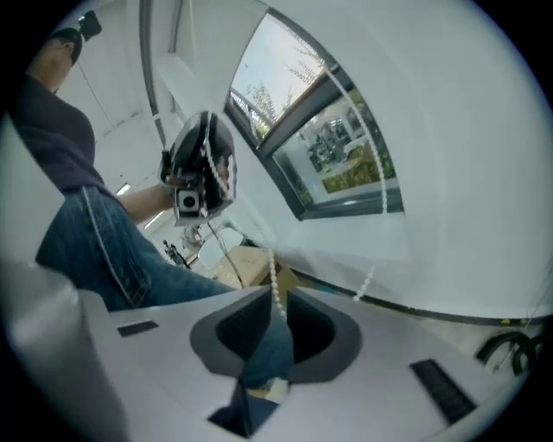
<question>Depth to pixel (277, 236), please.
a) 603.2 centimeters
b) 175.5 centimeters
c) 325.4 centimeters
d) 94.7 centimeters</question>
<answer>d</answer>
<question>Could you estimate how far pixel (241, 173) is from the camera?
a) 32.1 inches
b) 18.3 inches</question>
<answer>a</answer>
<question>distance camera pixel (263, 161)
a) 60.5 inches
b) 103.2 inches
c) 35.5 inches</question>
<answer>c</answer>
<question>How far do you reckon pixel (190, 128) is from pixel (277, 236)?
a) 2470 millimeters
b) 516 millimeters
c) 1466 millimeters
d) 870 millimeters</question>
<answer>d</answer>
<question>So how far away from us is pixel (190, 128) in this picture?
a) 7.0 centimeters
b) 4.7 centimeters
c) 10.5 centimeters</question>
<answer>c</answer>
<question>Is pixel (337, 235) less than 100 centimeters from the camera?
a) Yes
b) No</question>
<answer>a</answer>
